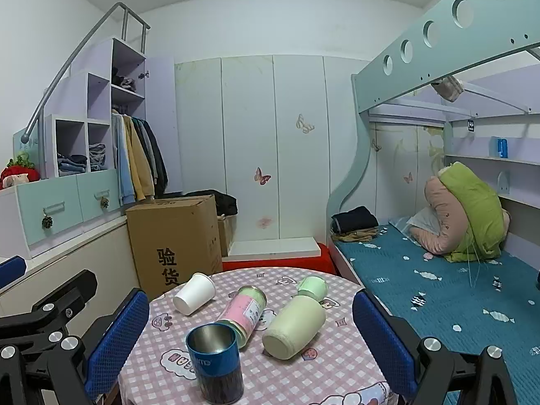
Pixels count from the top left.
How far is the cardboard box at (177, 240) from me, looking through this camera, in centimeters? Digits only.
125.9
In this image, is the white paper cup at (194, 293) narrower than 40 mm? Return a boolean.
false
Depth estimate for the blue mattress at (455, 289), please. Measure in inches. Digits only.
34.0
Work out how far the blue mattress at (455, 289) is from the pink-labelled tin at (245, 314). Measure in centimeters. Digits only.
107.8
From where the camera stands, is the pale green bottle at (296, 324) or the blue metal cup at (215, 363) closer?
blue metal cup
